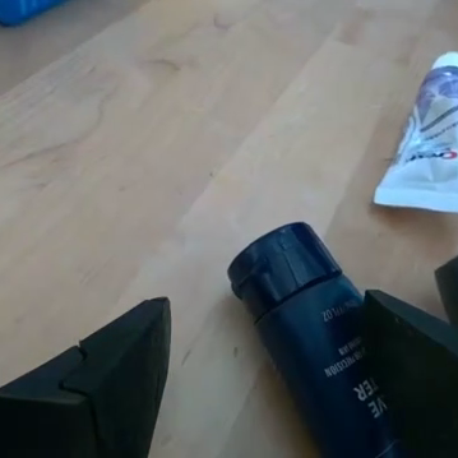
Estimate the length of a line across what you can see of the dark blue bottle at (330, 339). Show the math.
True span ≈ 2.4 cm
Opposite edges: (278, 368), (361, 323)
Span in pixels = √((361 - 278)² + (368 - 323)²) = 94 px
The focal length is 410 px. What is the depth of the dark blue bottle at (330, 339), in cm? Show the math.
Distance = focal length · true span / span in pixels = 410 · 2.4 / 94 = 10.5 cm
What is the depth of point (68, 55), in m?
0.18
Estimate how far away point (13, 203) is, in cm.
13.4
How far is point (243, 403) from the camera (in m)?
0.11
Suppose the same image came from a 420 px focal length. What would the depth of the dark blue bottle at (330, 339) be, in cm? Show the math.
Distance = focal length · true span / span in pixels = 420 · 2.4 / 94 = 10.7 cm
